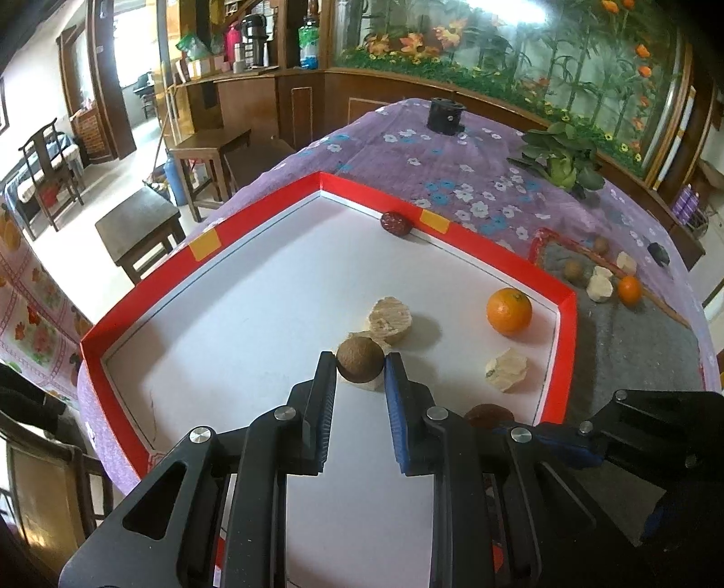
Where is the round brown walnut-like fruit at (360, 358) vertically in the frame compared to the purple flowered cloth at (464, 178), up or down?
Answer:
down
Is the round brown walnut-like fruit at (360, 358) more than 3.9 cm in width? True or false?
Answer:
false
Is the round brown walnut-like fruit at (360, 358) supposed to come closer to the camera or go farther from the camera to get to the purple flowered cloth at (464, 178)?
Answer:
farther
